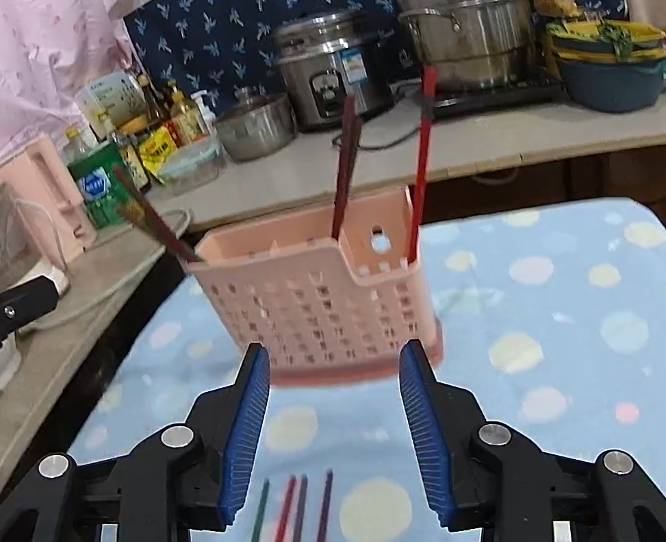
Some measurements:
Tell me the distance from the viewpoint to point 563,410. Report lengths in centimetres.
27.3
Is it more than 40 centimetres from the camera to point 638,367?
no
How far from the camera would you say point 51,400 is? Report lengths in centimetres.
39.7
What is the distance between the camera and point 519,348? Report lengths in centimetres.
33.7
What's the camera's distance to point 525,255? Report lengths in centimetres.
43.1
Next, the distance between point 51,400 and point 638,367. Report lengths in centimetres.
58.8
